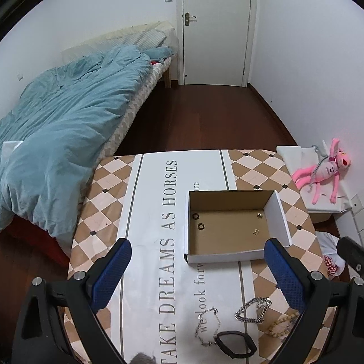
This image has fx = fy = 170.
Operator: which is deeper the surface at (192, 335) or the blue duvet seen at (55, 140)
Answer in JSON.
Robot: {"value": "blue duvet seen at (55, 140)"}
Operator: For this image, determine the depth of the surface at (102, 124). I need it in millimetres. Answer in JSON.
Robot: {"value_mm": 480}
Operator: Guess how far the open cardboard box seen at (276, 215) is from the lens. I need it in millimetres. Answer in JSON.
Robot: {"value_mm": 288}
